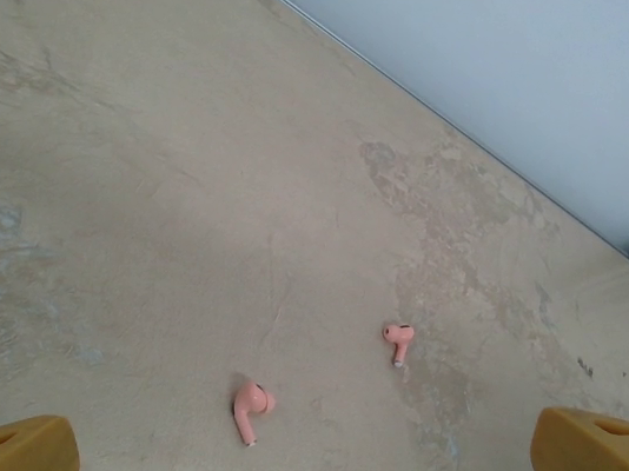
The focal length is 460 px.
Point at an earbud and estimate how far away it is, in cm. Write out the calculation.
Position in the image: (251, 399)
Endpoints: (239, 430), (261, 388)
Apparent size = √((261 − 239)² + (430 − 388)²) = 47 px
True size ≈ 2.4 cm
Depth = focal length × true size ÷ apparent size = 460 × 2.4 ÷ 47 = 23.5 cm
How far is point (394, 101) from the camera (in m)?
0.520
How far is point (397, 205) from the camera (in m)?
0.431
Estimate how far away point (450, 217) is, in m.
0.482
